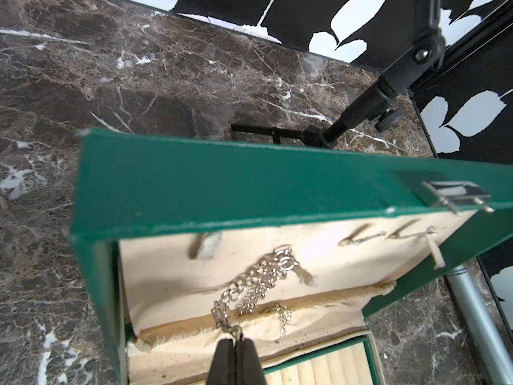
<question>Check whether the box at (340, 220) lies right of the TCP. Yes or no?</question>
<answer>Yes.</answer>
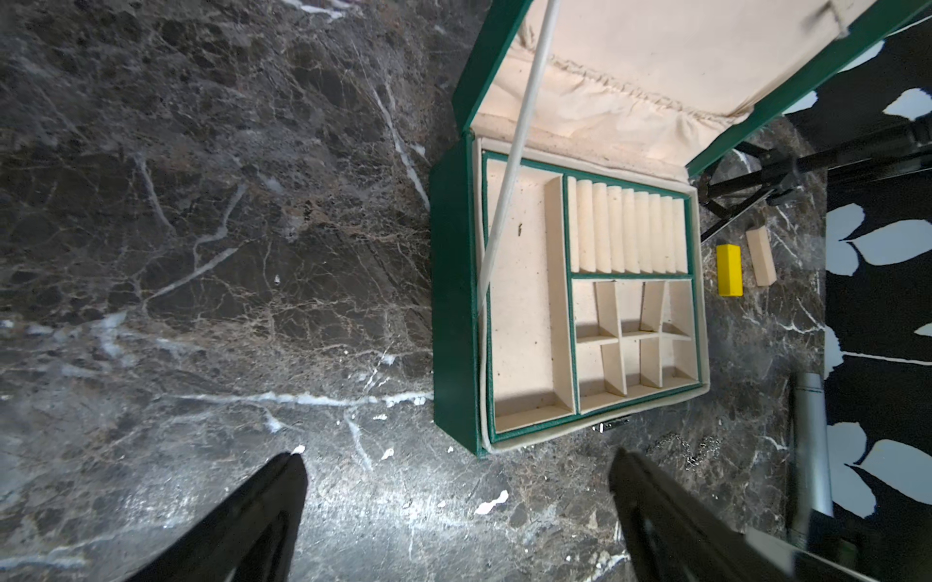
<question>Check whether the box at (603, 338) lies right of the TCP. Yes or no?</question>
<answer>Yes.</answer>
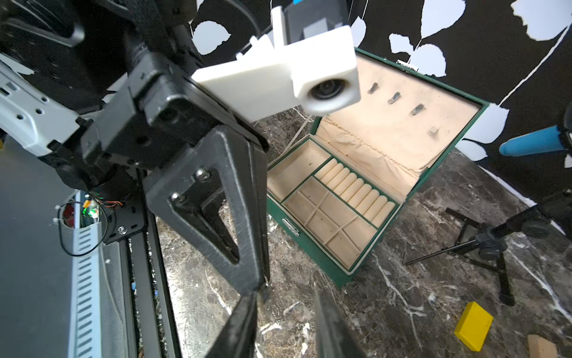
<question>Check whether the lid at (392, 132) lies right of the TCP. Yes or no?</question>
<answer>Yes.</answer>
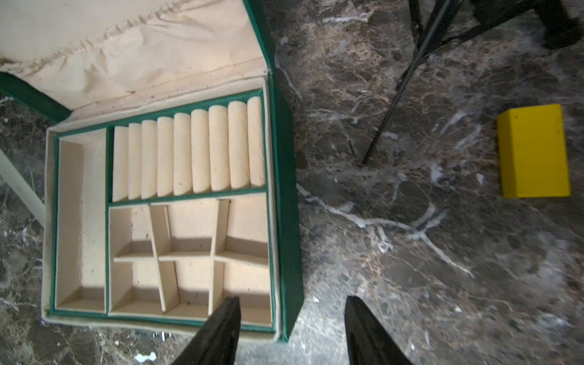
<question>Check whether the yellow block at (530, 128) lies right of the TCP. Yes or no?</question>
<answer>Yes.</answer>
